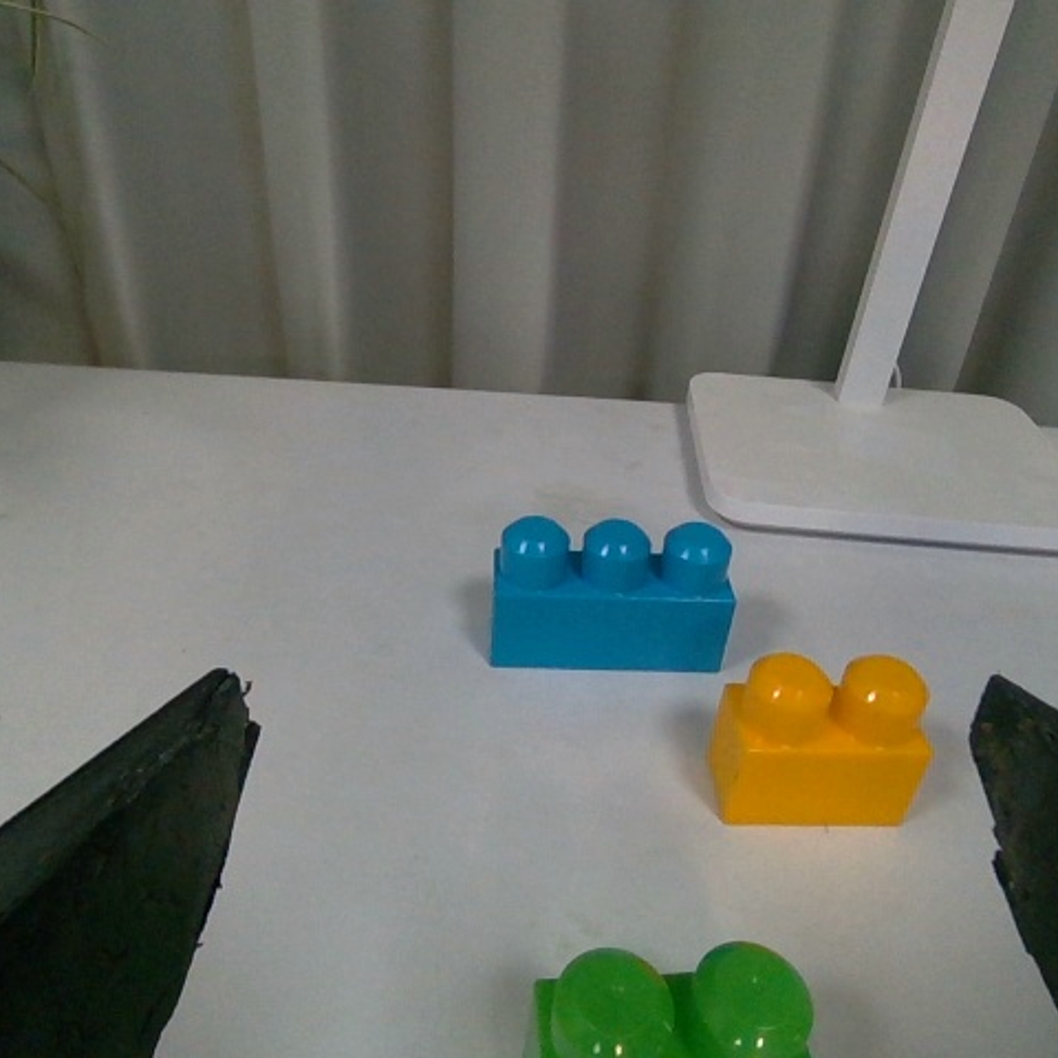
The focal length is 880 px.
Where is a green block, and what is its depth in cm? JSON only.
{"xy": [611, 1008], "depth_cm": 19.8}
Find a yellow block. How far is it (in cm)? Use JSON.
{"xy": [812, 750], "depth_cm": 28.3}
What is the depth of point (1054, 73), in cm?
50.7
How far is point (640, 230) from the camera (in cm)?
62.0
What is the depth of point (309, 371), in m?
0.64
